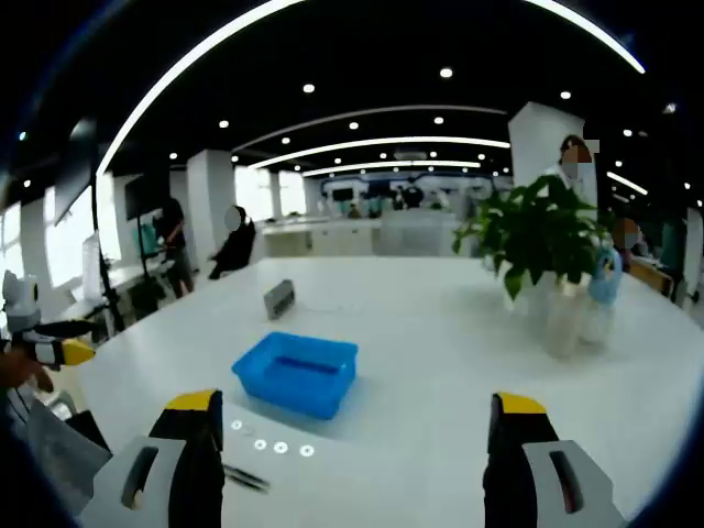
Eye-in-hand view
Say the depth of the potted plant at (539, 235). I need it in cm.
34.6
How far away from the viewer does pixel (474, 323) sit? I need it in cm.
47.4
Tell me the distance between pixel (474, 323) and the potted plant at (539, 235). I need it in cm.
24.3
Which is nearer to us in this shot, pixel (306, 373) or pixel (359, 233)?
pixel (306, 373)
How distant is pixel (306, 373) from pixel (359, 233)? I need it in cm.
249.1
Please determine whether pixel (422, 337) is closer to the camera than pixel (195, 265). Write 1 for yes and 0 for no.
1
Find the depth of pixel (284, 207). I need it in cm.
511.5
